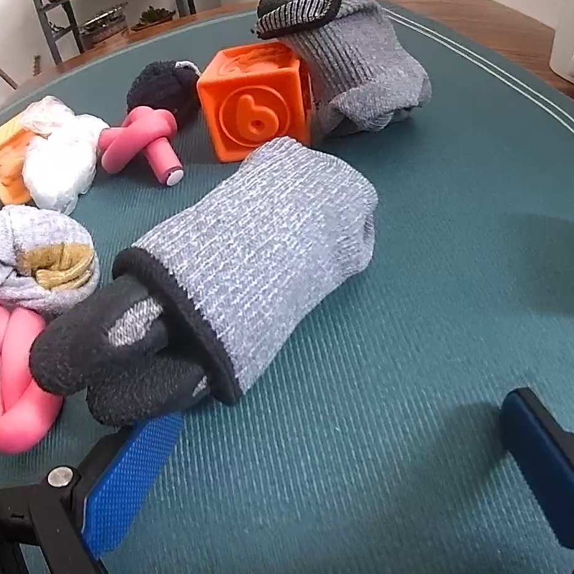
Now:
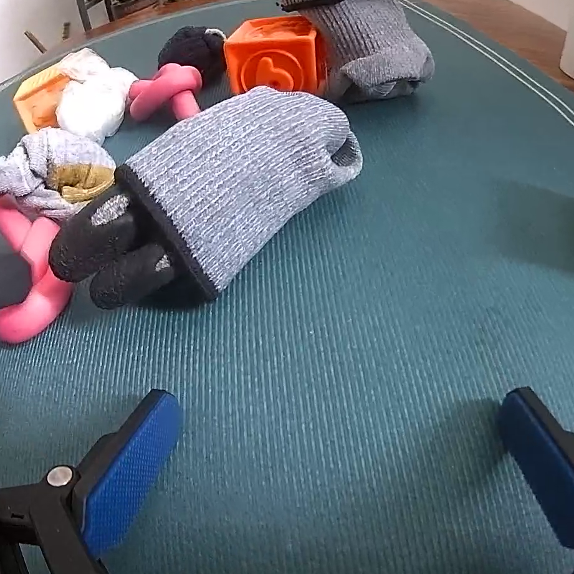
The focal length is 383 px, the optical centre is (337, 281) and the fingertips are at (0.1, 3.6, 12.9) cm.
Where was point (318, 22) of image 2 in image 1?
[300, 49]
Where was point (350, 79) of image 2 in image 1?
[343, 113]
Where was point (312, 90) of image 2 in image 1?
[300, 128]
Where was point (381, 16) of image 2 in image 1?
[370, 37]
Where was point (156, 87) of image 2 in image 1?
[128, 136]
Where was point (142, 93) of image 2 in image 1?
[113, 143]
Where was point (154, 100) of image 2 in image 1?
[127, 151]
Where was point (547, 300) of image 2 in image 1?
out of view
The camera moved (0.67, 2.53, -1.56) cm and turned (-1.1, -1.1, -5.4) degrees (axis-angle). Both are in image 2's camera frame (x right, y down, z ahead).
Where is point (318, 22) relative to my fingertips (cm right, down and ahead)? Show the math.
Match in image 1: (300, 49)
Lens distortion: too large to triangulate
Depth by eye ≈ 17.1 cm
Right of the camera ≈ -1.1 cm
Down from the camera ≈ -13.9 cm
Offset = (right, down, depth) - fingertips = (-1.1, -13.9, 17.1) - (0.1, 3.6, 12.9) = (-1.2, -17.5, 4.2) cm
Between the fingers? no
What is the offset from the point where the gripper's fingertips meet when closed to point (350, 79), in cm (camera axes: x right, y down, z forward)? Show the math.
Match in image 1: (343, 113)
Lens distortion: too large to triangulate
Depth by eye ≈ 18.5 cm
Right of the camera ≈ 0.7 cm
Down from the camera ≈ -10.8 cm
Offset = (right, down, depth) - fingertips = (0.7, -10.8, 18.5) - (0.1, 3.6, 12.9) = (0.6, -14.4, 5.6) cm
Between the fingers? no
